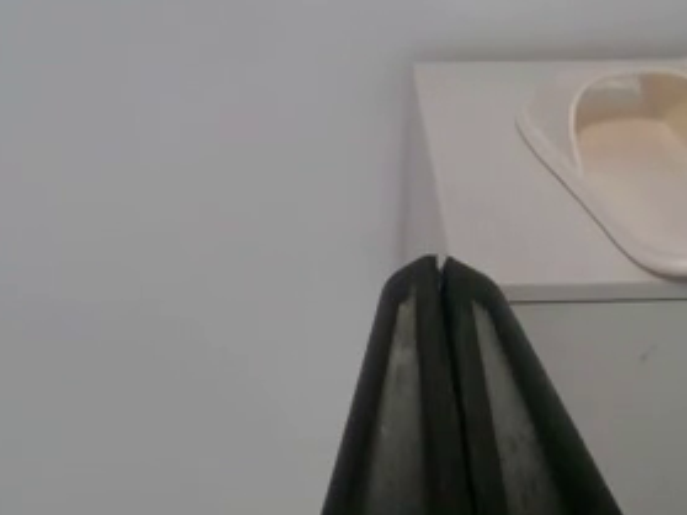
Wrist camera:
Estimate depth: the point at (309, 28). Answer in centimeters. 51.3 centimetres
Estimate depth: the point at (193, 469). Answer in centimeters. 72.0 centimetres
Estimate depth: the point at (523, 99). Answer in centimeters. 46.1 centimetres
Estimate depth: the point at (501, 190). Answer in centimeters. 36.9 centimetres
Estimate depth: the point at (222, 62). Answer in centimeters. 52.2 centimetres
